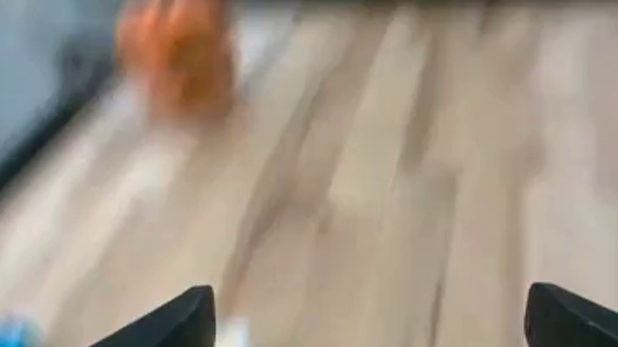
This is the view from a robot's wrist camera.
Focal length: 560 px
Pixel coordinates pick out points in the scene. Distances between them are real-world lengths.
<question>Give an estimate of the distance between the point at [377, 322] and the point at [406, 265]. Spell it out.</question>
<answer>two inches</answer>
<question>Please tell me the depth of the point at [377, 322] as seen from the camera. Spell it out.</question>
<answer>twelve inches</answer>
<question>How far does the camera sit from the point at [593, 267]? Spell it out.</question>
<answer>twelve inches</answer>
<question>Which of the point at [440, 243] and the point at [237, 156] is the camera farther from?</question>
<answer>the point at [237, 156]</answer>
